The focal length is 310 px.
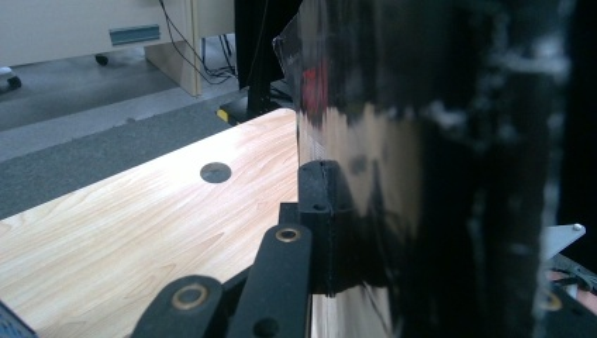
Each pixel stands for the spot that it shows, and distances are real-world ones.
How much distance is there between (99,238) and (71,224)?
45 mm

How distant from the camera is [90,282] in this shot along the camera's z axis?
1.120ft

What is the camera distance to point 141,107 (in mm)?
1589

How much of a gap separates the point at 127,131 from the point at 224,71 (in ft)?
2.476

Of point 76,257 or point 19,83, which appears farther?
point 19,83

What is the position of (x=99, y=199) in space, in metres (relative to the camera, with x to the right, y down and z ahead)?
(-0.278, 0.042, 0.423)

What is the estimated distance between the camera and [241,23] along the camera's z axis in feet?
4.528

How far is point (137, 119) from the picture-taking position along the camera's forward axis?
1519 mm

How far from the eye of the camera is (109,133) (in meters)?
1.410

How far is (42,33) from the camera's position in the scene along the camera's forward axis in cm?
112.6

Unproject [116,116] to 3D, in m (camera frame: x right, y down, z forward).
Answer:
(-0.904, -0.263, 1.503)

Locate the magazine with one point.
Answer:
(366, 141)

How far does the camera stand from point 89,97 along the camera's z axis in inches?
62.16

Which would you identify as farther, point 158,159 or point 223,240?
point 158,159

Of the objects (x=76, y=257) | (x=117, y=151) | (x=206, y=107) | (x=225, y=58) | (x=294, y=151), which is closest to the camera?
(x=76, y=257)

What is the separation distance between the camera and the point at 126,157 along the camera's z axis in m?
1.314

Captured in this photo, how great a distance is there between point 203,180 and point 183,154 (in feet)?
0.241

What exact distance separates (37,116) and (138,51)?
0.835 m
